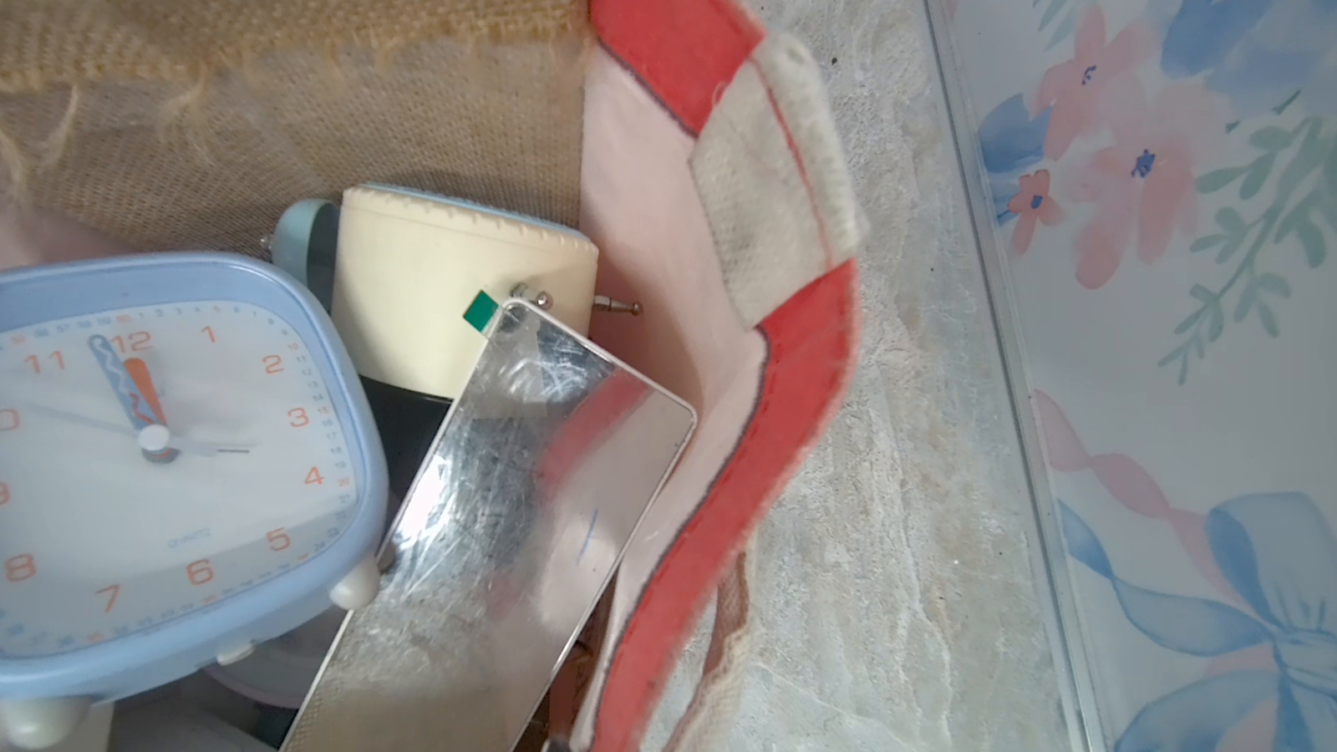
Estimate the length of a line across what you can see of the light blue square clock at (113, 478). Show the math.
Actual span ~ 9.1 cm
Opposite edges: (63, 264), (162, 683)
Span in the image = sqrt((162 - 63)**2 + (683 - 264)**2) = 431 px
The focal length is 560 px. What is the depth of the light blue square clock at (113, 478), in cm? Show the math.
Depth = focal length * actual span / span in the image = 560 * 9.1 / 431 = 11.8 cm
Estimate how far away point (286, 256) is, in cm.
17.4
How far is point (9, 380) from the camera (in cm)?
12.4
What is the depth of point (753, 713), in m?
0.31
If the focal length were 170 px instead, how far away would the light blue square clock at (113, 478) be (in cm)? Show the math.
Depth = focal length * actual span / span in the image = 170 * 9.1 / 431 = 3.6 cm
